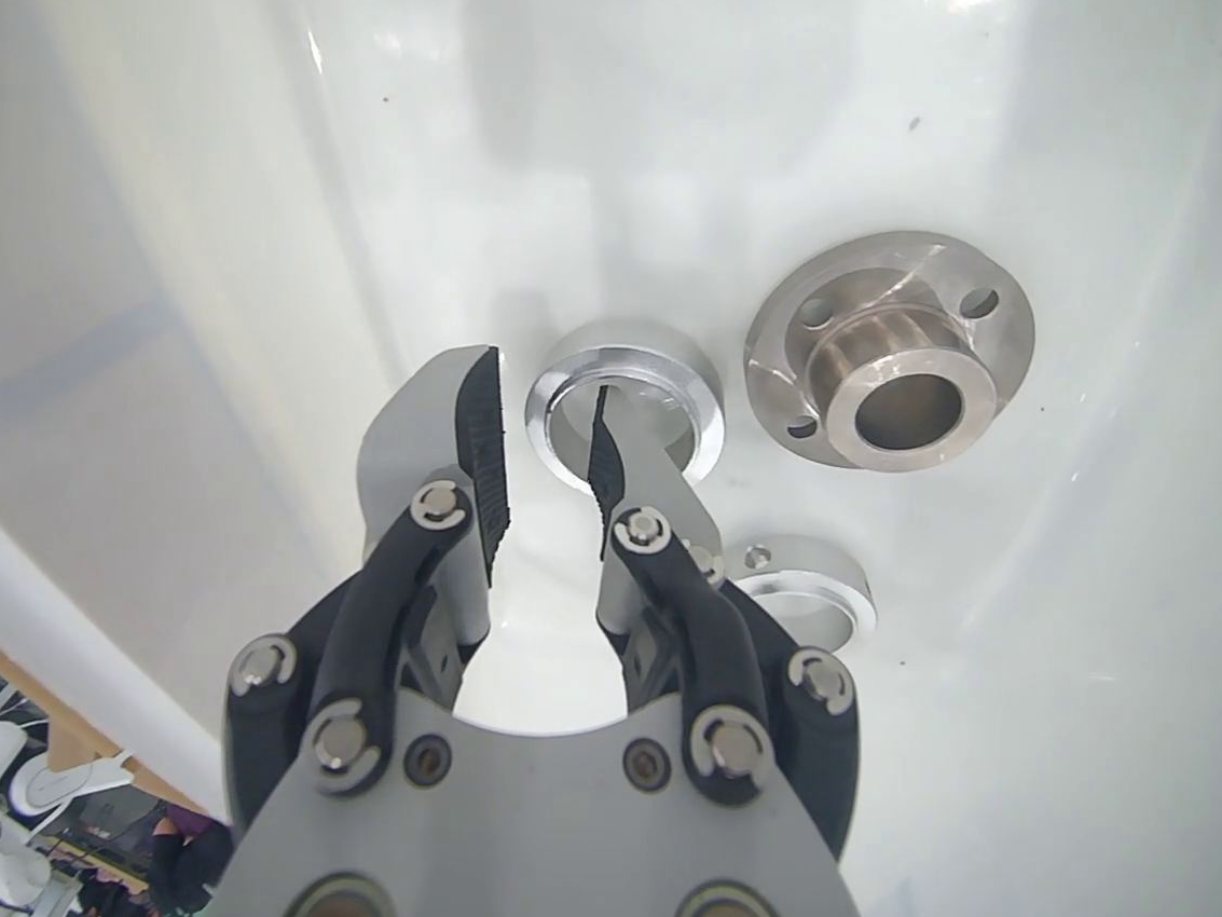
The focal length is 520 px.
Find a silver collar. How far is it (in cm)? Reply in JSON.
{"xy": [834, 571], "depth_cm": 14.5}
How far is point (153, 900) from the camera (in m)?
2.059
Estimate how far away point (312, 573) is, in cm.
21.3
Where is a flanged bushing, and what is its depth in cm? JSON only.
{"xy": [888, 355], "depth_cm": 9.2}
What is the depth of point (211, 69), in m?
0.114
